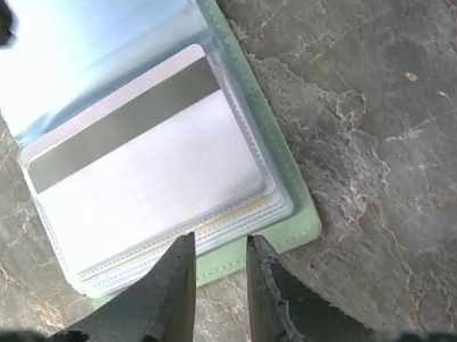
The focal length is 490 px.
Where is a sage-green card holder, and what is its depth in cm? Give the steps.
Location: (126, 71)
Opposite edges: (12, 133), (234, 38)
Size in the image = √((234 − 12)² + (133 − 38)²) = 241 px
True size ≈ 9.8 cm
Depth = focal length × true size / size in the image = 490 × 9.8 / 241 = 19.9 cm
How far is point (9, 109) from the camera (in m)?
0.200
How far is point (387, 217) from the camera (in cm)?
17.6
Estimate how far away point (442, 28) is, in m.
0.161
